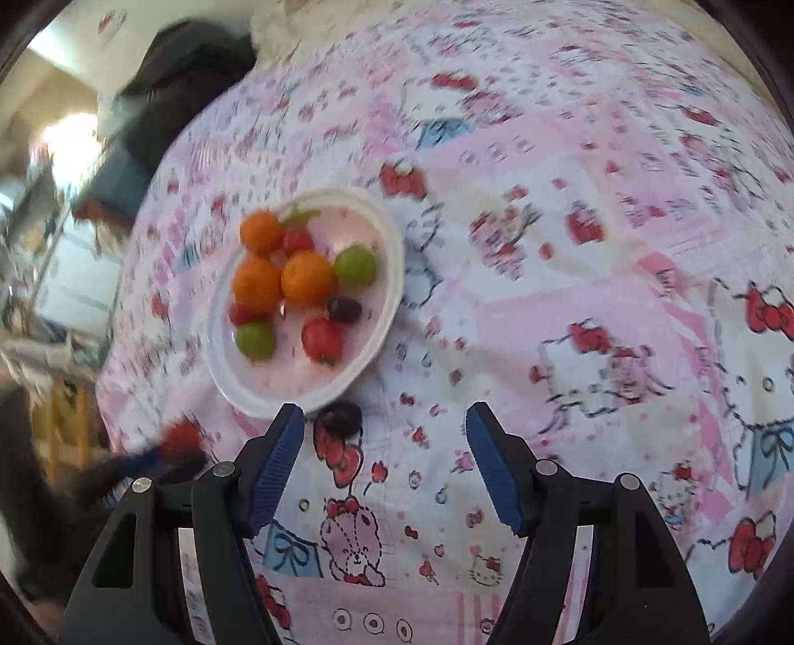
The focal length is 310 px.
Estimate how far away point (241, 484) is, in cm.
7.0
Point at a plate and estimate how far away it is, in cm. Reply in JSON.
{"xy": [257, 388], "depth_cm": 22.9}
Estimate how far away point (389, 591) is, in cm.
13.2
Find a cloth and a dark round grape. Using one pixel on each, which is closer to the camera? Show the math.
Cloth: pixel (585, 184), depth ≈ 15.7 cm
Dark round grape: pixel (343, 310), depth ≈ 21.1 cm
Comparison: 15.7 < 21.1
Closer to the camera: cloth
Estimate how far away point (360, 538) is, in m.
0.157
